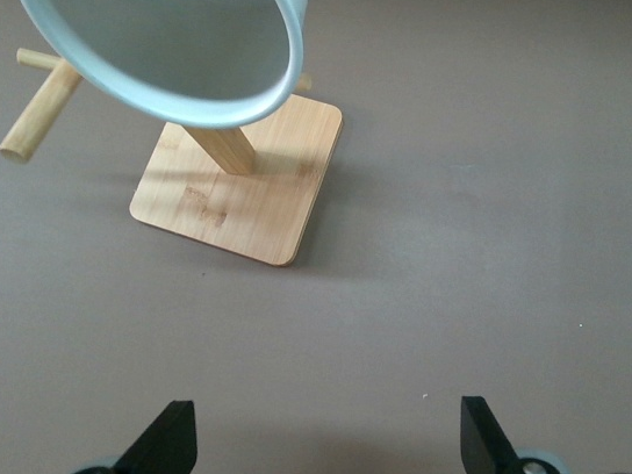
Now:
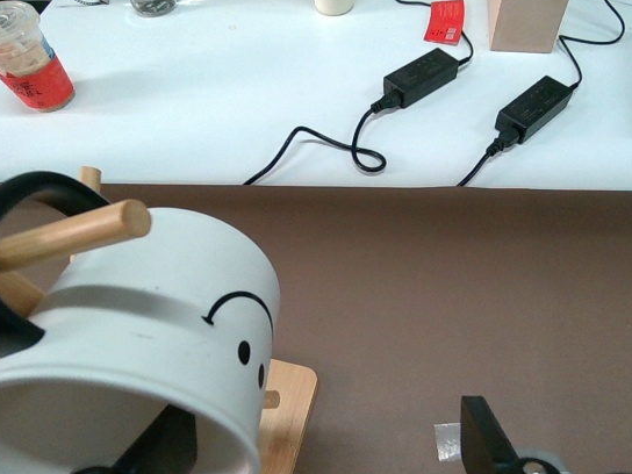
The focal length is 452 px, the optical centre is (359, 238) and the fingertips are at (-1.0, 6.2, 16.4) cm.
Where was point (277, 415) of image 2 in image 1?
[303, 144]
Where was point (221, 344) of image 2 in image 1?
out of view
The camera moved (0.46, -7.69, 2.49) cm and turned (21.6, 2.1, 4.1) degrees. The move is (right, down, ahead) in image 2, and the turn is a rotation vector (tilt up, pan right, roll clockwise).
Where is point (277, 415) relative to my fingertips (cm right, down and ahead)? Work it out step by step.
In image 1: (303, 144)
Lens distortion: small
Without the rotation = (303, 144) rotated by (-21.6, -2.1, -4.1) degrees = (286, 321)
Parallax in y = 321 - 415 = -94 px
Pixels from centre = 321 - 238 = 83 px
Depth = (focal length · move down - pixels from centre · move ahead) / parallax = (452 · (-7.69) - 83 · 2.49) / (-94) = (-3475.88 - 206.67) / (-94) = -3682.55 / (-94) = 39.2 cm
Right of the camera = (x - centre x) · depth / focal length = (277 - 359) · 39.2 / 452 = -7.1 cm
Down from the camera = (y - centre y) · depth / focal length = (415 - 238) · 39.2 / 452 = 15.4 cm
From the fingertips = (right, down, depth) - fingertips = (-7.1, 15.4, 39.2) - (-1.0, 6.2, 16.4) = (-6.1, 9.2, 22.8) cm
If I closed now, would that point be between the fingertips? no
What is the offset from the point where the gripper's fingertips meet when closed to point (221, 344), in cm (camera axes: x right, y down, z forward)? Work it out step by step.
In image 1: out of view, so can't triangulate
Estimated depth ≈ 14.8 cm
Right of the camera = (x - centre x) · depth / focal length = (221 - 359) · 14.8 / 452 = -4.5 cm
Down from the camera = (y - centre y) · depth / focal length = (344 - 238) · 14.8 / 452 = 3.5 cm
From the fingertips = (right, down, depth) - fingertips = (-4.5, 3.5, 14.8) - (-1.0, 6.2, 16.4) = (-3.5, -2.7, -1.6) cm
If I closed now, would that point be between the fingertips? no
